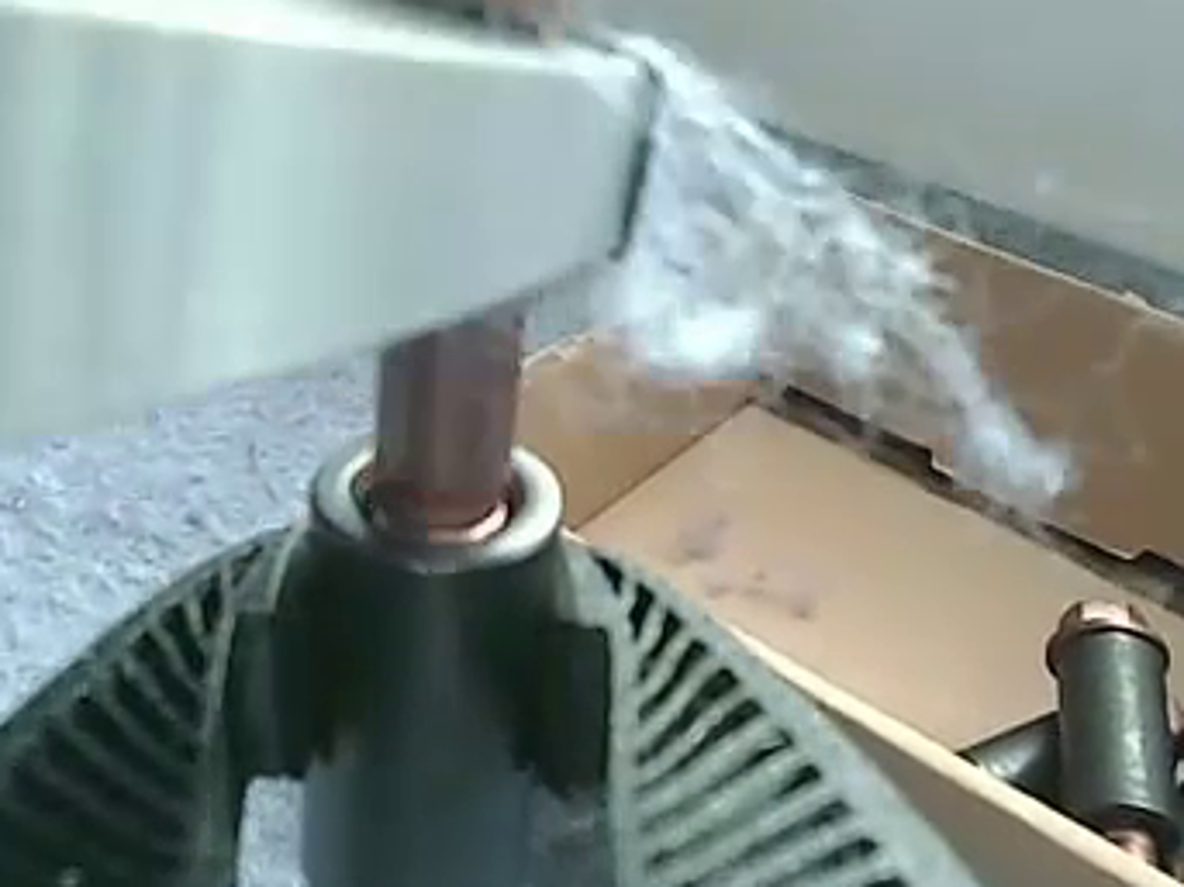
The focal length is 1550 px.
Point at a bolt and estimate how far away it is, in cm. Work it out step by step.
Location: (1109, 664)
Edge pixels: (1061, 737), (1175, 726)
Apparent span = √((1175 − 1061)² + (737 − 726)²) = 115 px
Physical span ≈ 1.8 cm
Depth = focal length × physical span ÷ apparent span = 1550 × 1.8 ÷ 115 = 24.3 cm
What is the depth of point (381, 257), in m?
0.08
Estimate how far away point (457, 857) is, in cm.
11.9
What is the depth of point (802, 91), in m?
0.54
